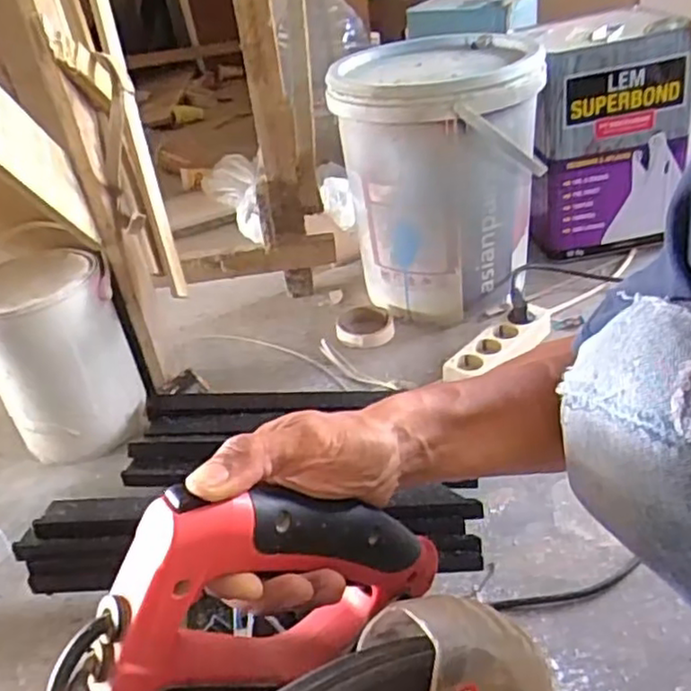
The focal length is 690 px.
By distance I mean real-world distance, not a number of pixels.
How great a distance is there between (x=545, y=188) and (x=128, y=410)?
0.704 meters

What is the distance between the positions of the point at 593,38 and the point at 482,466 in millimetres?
872

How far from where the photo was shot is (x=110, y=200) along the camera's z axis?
833mm

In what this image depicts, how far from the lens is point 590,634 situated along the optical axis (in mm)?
615

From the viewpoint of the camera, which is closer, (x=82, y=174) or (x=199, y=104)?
(x=82, y=174)

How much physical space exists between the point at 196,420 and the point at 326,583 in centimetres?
57.6

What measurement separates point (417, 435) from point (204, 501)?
141 millimetres

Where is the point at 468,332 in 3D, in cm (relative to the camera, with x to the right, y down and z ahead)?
(18.4, -1.9, 102.4)

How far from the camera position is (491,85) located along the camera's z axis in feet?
2.775

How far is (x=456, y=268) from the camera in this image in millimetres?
992

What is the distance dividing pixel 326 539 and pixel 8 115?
1.774 feet

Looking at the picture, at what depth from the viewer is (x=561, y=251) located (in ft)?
3.754

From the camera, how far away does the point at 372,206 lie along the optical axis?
991 millimetres

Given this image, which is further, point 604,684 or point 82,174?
point 82,174

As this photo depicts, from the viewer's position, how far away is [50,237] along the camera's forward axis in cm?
90.5

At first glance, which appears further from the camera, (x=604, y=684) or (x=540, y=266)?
(x=540, y=266)

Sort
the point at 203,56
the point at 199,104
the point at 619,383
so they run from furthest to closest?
1. the point at 203,56
2. the point at 199,104
3. the point at 619,383

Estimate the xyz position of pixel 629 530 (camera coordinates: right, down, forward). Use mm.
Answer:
(140, 91, 338)

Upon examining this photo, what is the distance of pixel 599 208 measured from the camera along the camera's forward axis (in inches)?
42.93

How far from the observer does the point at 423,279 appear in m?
1.011

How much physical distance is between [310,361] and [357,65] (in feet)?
1.448

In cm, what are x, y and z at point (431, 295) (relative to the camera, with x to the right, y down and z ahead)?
(12.8, -7.4, 102.3)

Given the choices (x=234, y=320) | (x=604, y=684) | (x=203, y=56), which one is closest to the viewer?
(x=604, y=684)
